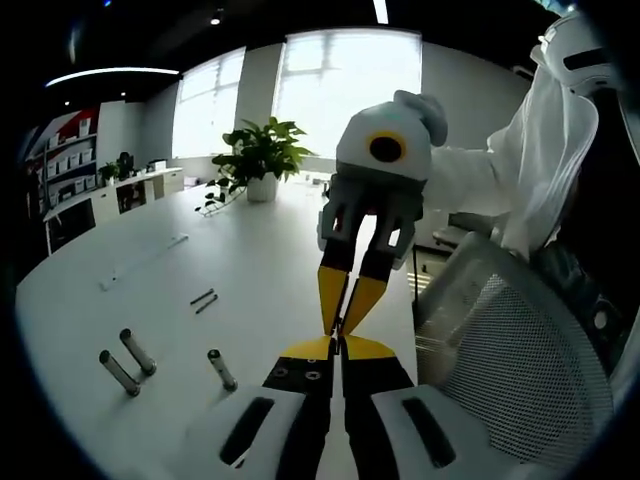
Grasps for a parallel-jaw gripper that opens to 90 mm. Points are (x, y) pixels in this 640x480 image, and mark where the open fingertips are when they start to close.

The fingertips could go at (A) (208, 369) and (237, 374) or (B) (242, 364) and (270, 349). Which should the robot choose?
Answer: A

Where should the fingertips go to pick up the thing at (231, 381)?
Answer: [[208, 377], [237, 364]]

